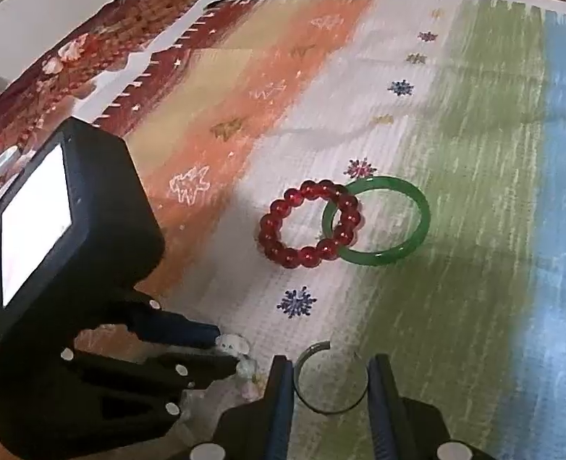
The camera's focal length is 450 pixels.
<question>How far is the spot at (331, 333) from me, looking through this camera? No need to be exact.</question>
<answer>Roughly 10 inches from the viewpoint.</answer>
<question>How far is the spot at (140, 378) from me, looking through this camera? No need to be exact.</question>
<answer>Roughly 7 inches from the viewpoint.</answer>
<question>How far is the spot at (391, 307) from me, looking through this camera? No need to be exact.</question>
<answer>Roughly 10 inches from the viewpoint.</answer>
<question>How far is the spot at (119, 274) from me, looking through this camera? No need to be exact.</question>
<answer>Roughly 5 inches from the viewpoint.</answer>
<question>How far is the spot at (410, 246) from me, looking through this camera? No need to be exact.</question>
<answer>Roughly 11 inches from the viewpoint.</answer>
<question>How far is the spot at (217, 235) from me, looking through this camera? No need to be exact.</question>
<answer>Roughly 13 inches from the viewpoint.</answer>
